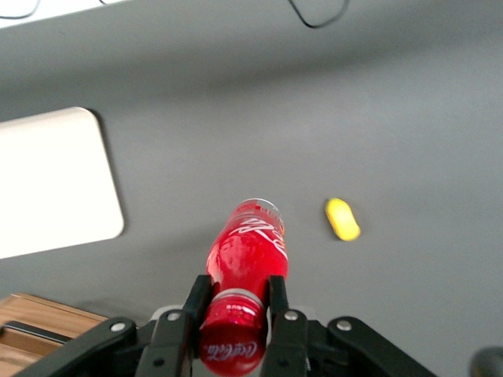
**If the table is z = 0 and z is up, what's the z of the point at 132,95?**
0 mm

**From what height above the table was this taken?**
596 mm

